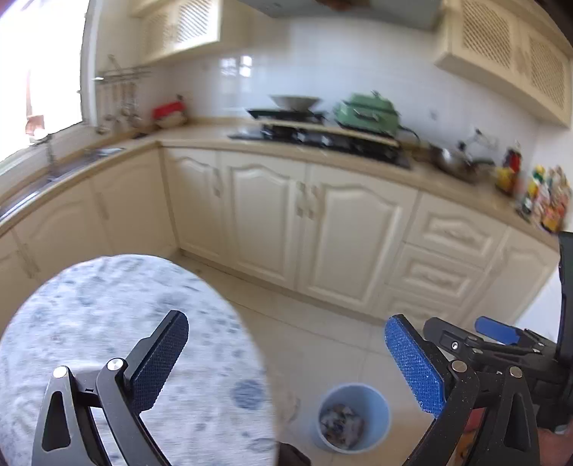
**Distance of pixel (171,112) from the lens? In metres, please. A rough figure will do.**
1.44

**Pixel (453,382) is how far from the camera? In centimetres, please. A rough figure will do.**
6

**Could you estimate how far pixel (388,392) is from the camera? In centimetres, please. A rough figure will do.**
80

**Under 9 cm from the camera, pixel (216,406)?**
No.

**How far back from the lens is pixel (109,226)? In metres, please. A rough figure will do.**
0.90

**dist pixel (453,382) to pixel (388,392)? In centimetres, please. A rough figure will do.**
105

